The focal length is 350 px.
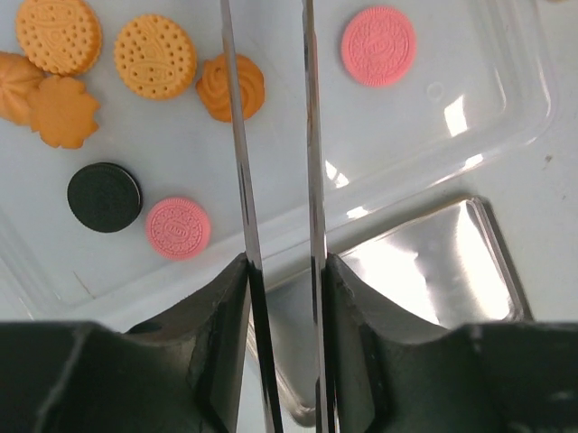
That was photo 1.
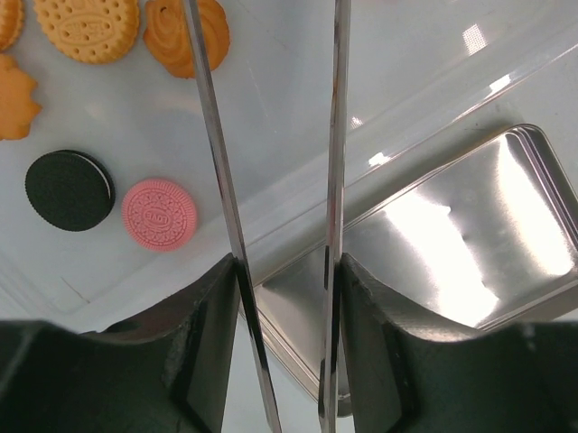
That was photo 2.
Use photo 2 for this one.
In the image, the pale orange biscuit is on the left.
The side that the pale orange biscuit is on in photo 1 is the left.
